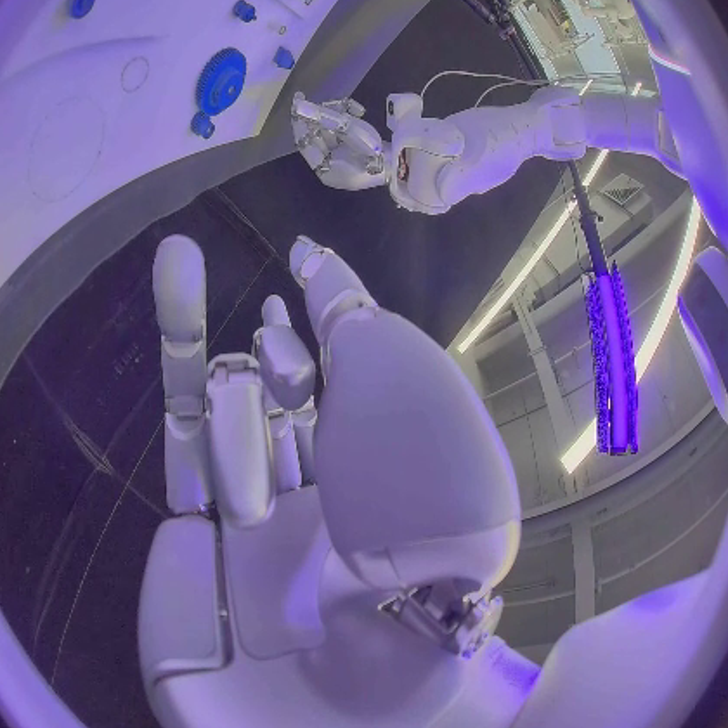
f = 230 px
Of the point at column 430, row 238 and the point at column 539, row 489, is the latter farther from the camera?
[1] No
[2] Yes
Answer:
2
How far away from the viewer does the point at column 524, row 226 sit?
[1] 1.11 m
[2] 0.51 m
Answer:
1
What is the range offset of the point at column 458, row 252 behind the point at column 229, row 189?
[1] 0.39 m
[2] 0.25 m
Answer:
1
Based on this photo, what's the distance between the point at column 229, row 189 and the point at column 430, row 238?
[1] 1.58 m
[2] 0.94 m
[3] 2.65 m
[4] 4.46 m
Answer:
2
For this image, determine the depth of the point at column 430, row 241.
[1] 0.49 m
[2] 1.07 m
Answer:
2
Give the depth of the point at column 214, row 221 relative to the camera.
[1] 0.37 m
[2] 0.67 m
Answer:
2
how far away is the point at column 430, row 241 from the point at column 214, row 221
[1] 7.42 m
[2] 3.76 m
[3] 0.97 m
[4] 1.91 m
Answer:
3
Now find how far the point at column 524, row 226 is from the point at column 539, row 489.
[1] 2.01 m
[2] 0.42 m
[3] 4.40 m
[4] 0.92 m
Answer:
1
